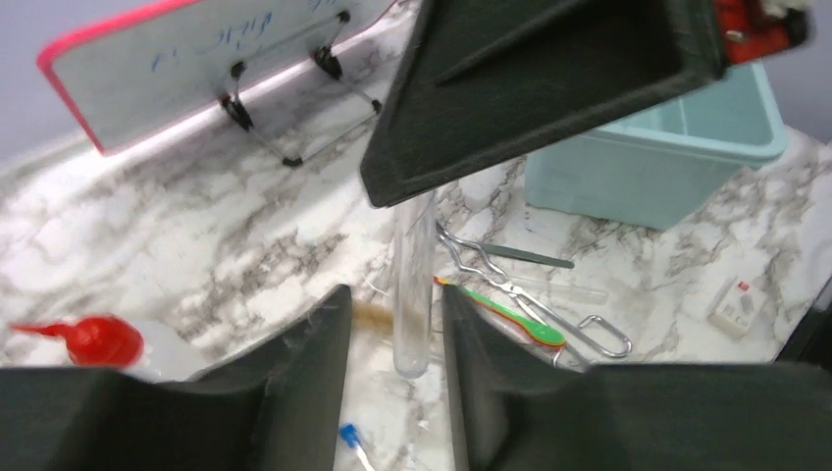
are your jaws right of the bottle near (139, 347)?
Yes.
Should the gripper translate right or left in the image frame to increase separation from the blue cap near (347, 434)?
Right.
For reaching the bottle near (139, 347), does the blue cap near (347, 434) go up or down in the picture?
Up.
